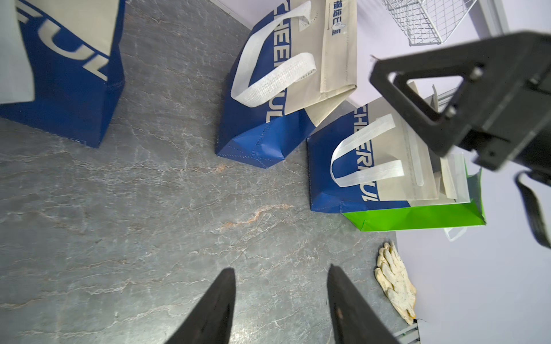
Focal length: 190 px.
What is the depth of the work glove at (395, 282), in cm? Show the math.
Physical span ≈ 25.8 cm
Endpoints: (379, 249), (414, 320)
Apparent span = √((414 - 379)² + (320 - 249)²) = 79 px
Distance from the camera = focal length · physical span / apparent span = 190 · 25.8 / 79 = 62.1 cm
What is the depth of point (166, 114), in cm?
33.3
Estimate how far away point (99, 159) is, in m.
0.267
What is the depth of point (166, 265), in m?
0.286
